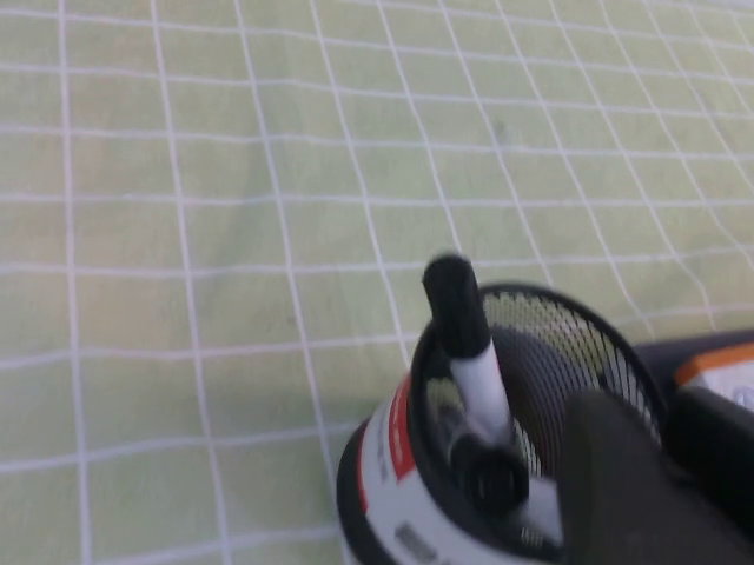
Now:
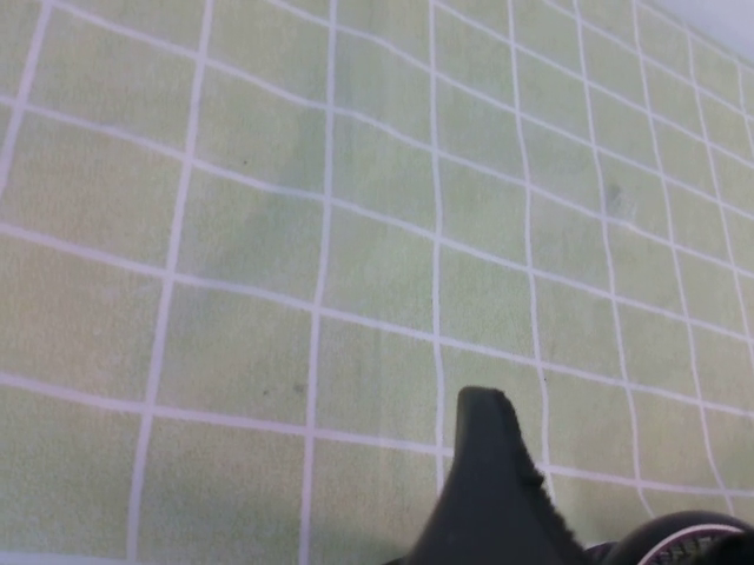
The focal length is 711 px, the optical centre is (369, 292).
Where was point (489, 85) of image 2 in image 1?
[381, 83]
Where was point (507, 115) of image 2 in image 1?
[400, 101]
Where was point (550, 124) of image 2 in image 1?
[438, 95]
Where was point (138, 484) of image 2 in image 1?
[203, 395]
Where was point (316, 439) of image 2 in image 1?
[310, 348]
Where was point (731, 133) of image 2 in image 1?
[602, 51]
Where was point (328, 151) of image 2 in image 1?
[271, 167]
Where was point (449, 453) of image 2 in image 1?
[409, 336]
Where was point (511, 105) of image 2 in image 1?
[402, 92]
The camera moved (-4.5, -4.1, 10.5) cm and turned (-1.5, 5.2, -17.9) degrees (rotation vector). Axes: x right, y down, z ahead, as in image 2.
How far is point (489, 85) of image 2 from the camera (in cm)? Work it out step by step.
Same point in image 1: (381, 83)
Lens distortion: small
With the camera's turn undone = (381, 83) rotated by (1.5, -5.2, 17.9) degrees = (384, 67)
Disparity in x = 384 - 489 = -105 px
Pixels from centre = 384 - 369 = 15 px
Depth = (focal length · move right - pixels from centre · move ahead) / disparity = (711 · (-4.5) - 15 · 10.5) / (-105) = (-3199.5 - 157.5) / (-105) = -3357 / (-105) = 32.0 cm
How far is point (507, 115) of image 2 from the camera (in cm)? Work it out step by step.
Same point in image 1: (400, 101)
Lens distortion: small
With the camera's turn undone = (400, 101) rotated by (1.5, -5.2, 17.9) degrees = (397, 91)
Disparity in x = 397 - 507 = -110 px
Pixels from centre = 397 - 369 = 28 px
Depth = (focal length · move right - pixels from centre · move ahead) / disparity = (711 · (-4.5) - 28 · 10.5) / (-110) = (-3199.5 - 294) / (-110) = -3493.5 / (-110) = 31.8 cm
